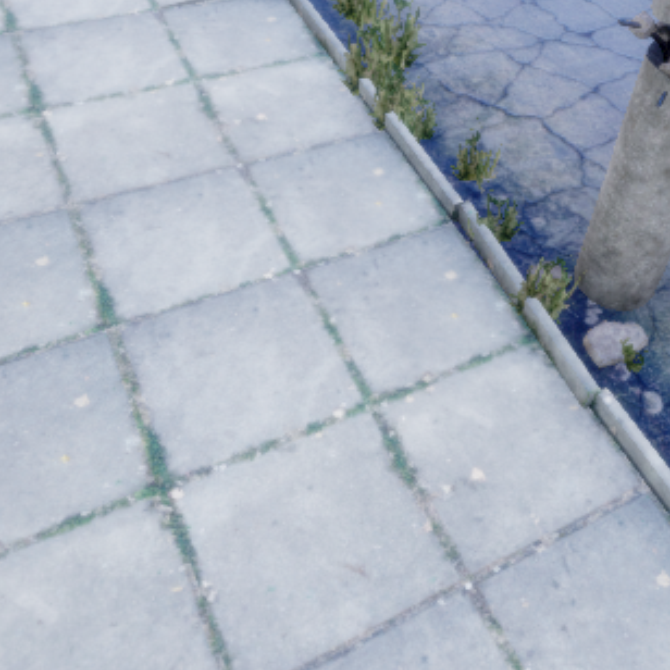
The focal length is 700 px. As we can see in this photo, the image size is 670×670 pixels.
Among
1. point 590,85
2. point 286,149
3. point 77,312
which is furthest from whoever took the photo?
point 590,85

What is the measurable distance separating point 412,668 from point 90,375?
209 centimetres

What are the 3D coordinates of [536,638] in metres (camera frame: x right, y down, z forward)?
(0.84, 1.26, 2.76)

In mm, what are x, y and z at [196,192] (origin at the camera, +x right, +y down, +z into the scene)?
(-786, -866, 4528)

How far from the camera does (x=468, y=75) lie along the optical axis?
207 inches

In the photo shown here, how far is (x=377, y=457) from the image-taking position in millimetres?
3325

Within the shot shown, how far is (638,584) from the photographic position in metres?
2.84

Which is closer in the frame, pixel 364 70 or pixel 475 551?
pixel 475 551

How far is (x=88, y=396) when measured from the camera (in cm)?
365

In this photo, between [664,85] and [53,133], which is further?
[53,133]

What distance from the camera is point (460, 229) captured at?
167 inches

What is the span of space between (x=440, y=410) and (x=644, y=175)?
1515 millimetres

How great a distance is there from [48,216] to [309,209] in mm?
1467

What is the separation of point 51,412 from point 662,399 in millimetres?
3013

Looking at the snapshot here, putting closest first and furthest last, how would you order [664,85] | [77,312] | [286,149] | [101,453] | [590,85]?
[664,85] < [101,453] < [77,312] < [286,149] < [590,85]

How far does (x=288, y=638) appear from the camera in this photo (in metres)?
2.87

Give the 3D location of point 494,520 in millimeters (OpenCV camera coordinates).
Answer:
(742, 851, 3082)

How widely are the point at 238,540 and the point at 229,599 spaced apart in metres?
0.25

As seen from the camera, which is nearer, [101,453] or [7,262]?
[101,453]

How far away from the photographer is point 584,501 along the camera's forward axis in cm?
310

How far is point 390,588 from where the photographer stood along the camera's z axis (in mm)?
2945

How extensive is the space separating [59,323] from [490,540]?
246 cm

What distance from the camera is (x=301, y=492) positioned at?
3249 mm
